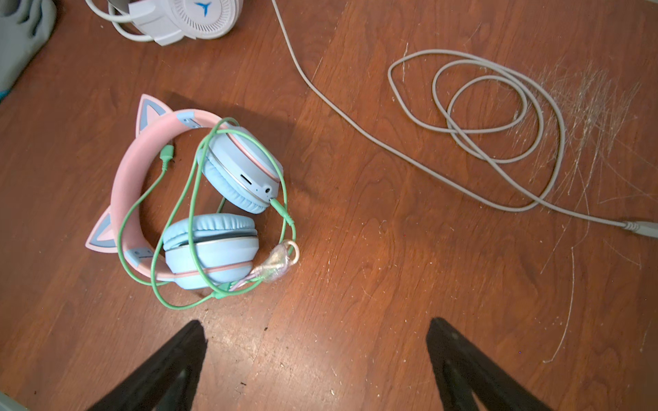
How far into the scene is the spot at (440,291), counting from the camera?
Estimated at 24.6 cm.
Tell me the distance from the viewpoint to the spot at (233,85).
Looks like 30.1 cm.
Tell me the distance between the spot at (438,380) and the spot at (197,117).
Looks like 27.7 cm.
